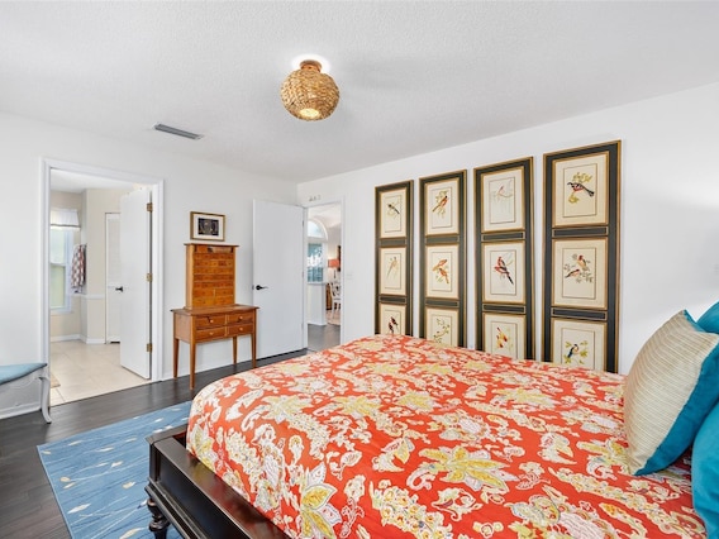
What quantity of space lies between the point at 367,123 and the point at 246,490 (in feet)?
9.13

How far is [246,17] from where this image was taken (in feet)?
5.89

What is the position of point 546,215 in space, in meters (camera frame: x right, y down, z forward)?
(1.62, -0.47, 3.14)

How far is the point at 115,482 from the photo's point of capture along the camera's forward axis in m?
2.07

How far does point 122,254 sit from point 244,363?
2043mm

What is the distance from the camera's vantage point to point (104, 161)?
344cm

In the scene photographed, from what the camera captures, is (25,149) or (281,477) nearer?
(281,477)

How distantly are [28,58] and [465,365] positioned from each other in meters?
3.19

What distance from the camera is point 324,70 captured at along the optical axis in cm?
227

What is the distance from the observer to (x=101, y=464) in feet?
7.37

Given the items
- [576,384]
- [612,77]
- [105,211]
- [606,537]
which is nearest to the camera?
[606,537]

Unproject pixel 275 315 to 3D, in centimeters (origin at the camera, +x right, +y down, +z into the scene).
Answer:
(-114, 63, 484)

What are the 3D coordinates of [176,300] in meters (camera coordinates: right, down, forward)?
(-2.07, 0.35, 4.02)

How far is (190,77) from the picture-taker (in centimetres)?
236

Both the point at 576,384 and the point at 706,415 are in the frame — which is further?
the point at 576,384

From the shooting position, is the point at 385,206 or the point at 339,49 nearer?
the point at 339,49

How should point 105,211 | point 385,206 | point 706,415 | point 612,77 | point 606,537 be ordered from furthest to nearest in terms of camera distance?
point 105,211, point 385,206, point 612,77, point 706,415, point 606,537

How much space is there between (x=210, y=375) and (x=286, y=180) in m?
2.78

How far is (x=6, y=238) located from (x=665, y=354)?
13.9 ft

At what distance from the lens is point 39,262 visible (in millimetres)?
3048

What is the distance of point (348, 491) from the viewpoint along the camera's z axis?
999 mm

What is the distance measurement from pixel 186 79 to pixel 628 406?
290 cm

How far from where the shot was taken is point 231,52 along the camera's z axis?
2.08 metres
